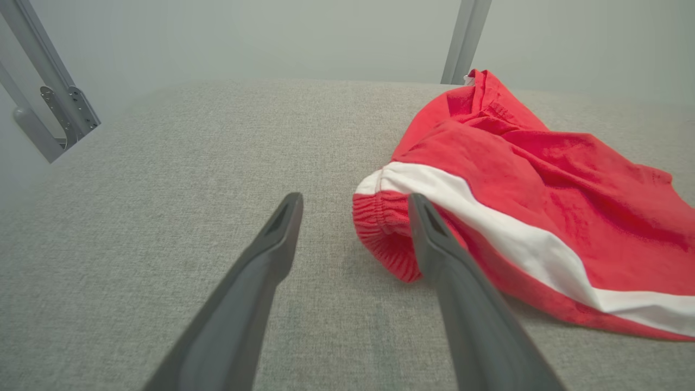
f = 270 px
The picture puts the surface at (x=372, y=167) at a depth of 232 mm.
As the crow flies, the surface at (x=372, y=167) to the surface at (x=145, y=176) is 195 mm.
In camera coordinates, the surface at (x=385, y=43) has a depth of 647 mm.
